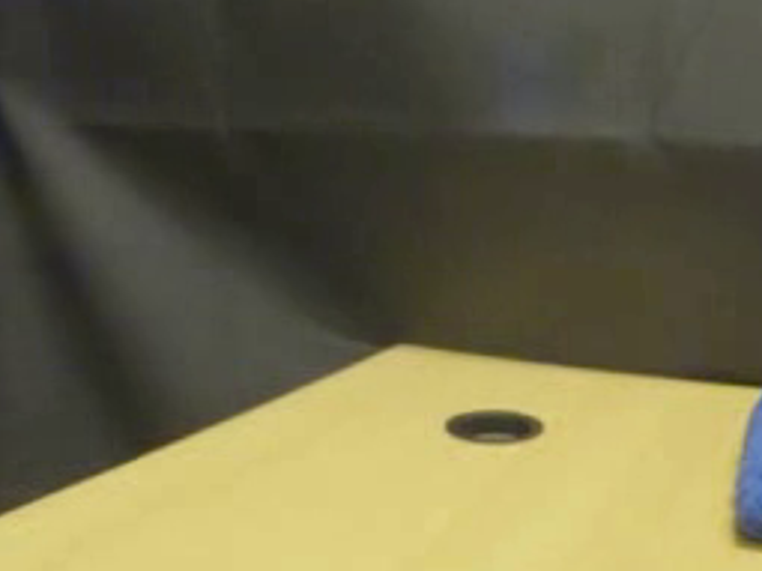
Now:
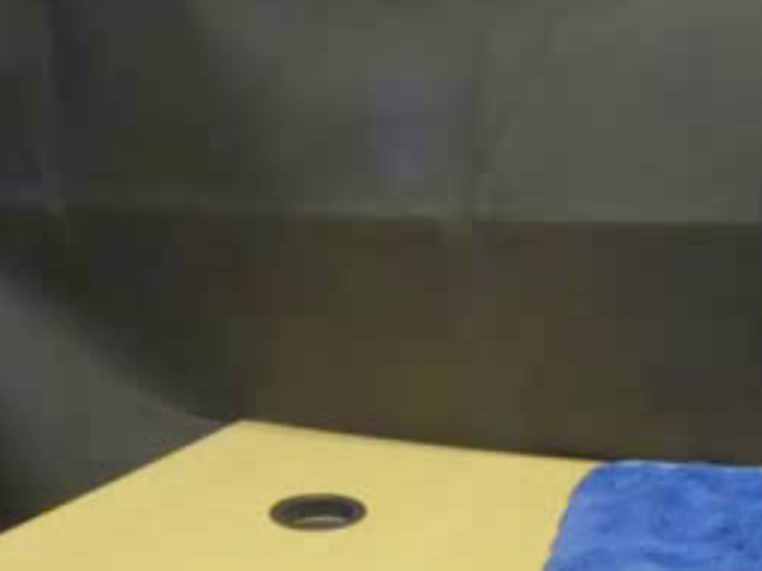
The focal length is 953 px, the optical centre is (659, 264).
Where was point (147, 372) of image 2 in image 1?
[309, 294]
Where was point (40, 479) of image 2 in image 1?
[192, 400]
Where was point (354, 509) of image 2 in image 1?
[530, 425]
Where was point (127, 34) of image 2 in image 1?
out of view
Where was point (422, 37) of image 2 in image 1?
out of view
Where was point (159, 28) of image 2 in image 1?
out of view
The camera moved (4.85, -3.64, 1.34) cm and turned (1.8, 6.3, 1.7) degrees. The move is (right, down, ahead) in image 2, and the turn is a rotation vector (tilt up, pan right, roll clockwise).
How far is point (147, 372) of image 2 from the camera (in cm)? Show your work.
Same point in image 1: (309, 294)
Lens distortion: too large to triangulate
Depth ≈ 67.2 cm
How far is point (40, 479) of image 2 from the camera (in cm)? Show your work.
Same point in image 1: (192, 400)
Lens distortion: too large to triangulate
Depth ≈ 66.5 cm
